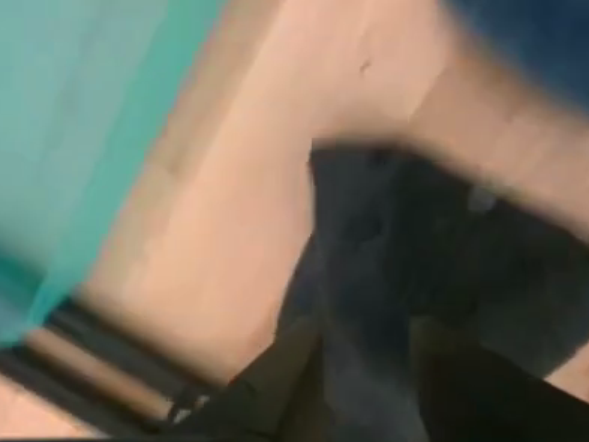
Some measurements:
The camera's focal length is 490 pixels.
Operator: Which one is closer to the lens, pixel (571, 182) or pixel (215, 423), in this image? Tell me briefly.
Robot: Pixel (215, 423), I think.
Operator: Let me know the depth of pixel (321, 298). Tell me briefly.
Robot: Roughly 0.271 m from the viewpoint.
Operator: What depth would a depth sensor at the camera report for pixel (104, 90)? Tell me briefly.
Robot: Approximately 0.297 m.
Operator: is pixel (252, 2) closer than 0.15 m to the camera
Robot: No
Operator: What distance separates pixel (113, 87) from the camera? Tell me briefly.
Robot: About 0.295 m from the camera.
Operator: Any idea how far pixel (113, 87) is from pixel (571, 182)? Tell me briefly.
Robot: Best guess: 0.269 m.
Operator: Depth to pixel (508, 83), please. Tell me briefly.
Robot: 0.256 m, roughly.
